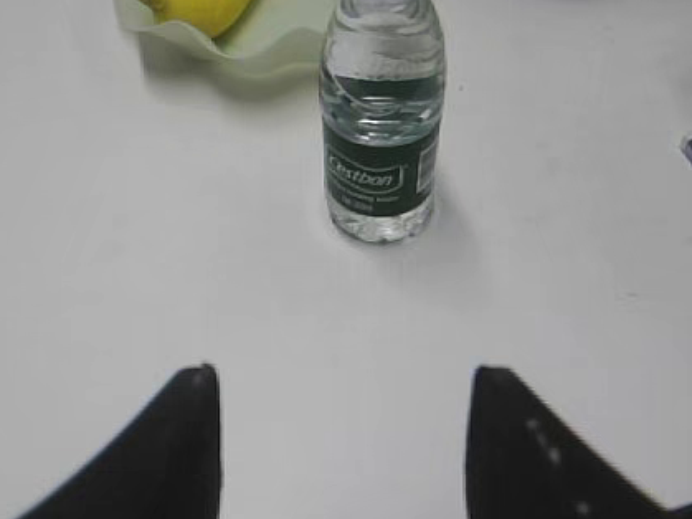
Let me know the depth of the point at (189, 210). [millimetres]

about 449 mm

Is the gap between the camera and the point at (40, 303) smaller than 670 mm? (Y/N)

Y

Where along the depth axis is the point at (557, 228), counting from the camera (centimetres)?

about 43.7 cm

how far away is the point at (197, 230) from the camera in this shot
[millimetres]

about 440 mm

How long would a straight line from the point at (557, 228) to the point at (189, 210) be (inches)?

about 7.9 in

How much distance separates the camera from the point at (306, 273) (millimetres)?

about 423 mm

